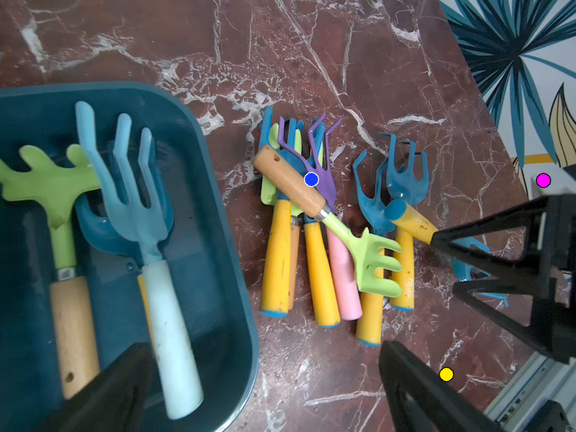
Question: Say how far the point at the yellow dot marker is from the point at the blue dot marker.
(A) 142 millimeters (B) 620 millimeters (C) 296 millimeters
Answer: C

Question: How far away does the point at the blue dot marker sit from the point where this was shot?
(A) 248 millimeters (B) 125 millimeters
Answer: A

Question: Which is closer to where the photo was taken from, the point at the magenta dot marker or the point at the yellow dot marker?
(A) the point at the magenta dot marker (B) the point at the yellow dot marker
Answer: B

